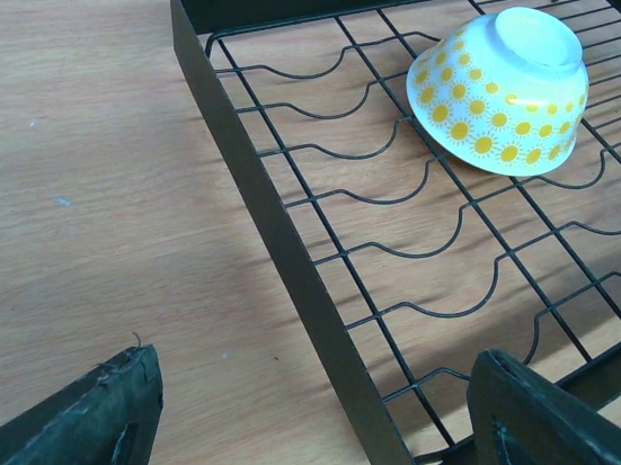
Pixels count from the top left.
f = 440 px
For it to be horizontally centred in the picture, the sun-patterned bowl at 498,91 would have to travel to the left.
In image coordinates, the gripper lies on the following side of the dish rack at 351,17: left.
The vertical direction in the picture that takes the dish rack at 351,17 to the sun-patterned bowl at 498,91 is down.
